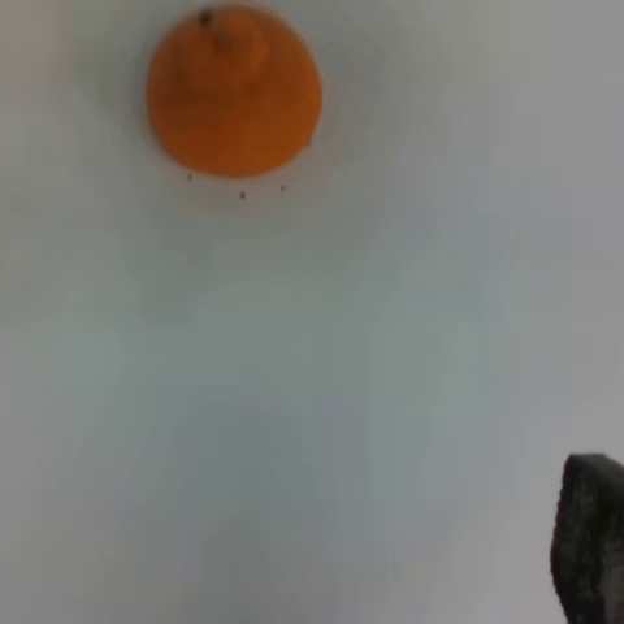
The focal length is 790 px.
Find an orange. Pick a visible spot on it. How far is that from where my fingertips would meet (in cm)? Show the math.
Where the fingertips would meet: at (258, 510), depth ≈ 12.0 cm
Orange: at (234, 91), depth ≈ 35.7 cm
Ahead = object depth - fingertip depth = 35.7 - 12.0 = 23.7 cm
Right of the fingertips ≈ -0.6 cm
Down from the fingertips ≈ -13.0 cm
Total distance = √(ahead² + right² + down²) = √(23.7² + (-0.6)² + (-13.0)²) = 27.0 cm
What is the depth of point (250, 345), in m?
0.382
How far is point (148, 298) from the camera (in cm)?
38.8
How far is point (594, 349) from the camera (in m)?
0.386
